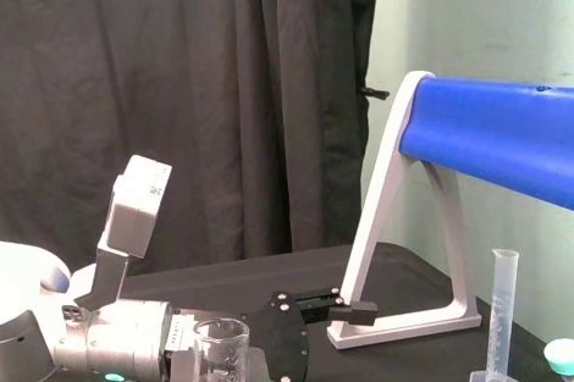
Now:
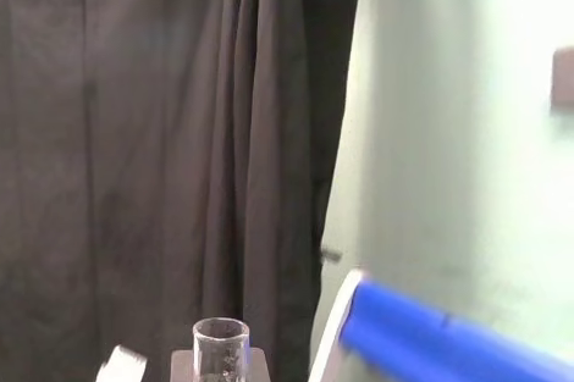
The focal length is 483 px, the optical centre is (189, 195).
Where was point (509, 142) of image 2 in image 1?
out of view
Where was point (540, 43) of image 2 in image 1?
out of view
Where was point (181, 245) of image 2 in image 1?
[213, 103]
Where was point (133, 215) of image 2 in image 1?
[159, 78]
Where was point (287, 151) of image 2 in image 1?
out of view
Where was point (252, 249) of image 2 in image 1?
[289, 89]
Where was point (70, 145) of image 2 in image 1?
[79, 10]
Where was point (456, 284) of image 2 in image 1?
hidden
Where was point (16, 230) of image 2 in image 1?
[41, 110]
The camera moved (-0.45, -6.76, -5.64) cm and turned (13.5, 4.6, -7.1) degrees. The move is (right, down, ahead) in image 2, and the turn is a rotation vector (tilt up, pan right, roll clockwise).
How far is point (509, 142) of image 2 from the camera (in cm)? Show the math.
Match in image 1: out of view, so can't triangulate
Depth by eye ≈ 77.4 cm
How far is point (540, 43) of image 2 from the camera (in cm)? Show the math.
Match in image 1: out of view, so can't triangulate
Depth by eye ≈ 72.4 cm
